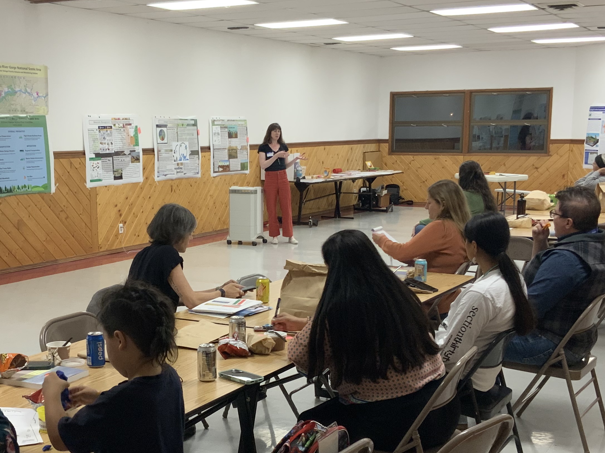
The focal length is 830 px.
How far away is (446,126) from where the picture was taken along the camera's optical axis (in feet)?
54.2

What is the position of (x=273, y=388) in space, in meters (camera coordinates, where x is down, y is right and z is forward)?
(1.07, -0.19, 5.41)

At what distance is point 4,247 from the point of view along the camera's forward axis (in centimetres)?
889

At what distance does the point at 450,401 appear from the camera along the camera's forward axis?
3.25 metres

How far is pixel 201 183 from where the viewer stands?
11.9 metres

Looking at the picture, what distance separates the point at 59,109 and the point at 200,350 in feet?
23.2

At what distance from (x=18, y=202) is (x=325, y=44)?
22.5 feet

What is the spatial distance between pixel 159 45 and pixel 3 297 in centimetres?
451

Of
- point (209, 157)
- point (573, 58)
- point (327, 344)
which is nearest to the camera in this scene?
point (327, 344)

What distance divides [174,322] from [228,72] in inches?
414

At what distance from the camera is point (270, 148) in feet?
39.2

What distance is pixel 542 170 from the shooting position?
15534 millimetres

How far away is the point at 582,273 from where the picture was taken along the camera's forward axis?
172 inches

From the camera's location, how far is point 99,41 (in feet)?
32.6

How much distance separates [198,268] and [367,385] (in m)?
6.48

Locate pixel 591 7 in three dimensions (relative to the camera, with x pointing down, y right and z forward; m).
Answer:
(-2.52, 3.33, 10.19)

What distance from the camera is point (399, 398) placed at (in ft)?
10.1

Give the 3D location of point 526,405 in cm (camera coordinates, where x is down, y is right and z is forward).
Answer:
(93, 115, 435)

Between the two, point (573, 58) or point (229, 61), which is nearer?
point (229, 61)

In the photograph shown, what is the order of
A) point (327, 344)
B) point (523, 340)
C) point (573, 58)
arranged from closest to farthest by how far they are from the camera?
point (327, 344)
point (523, 340)
point (573, 58)

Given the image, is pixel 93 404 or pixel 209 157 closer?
pixel 93 404

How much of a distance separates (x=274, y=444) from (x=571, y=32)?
1024cm

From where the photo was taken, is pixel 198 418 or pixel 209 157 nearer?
pixel 198 418
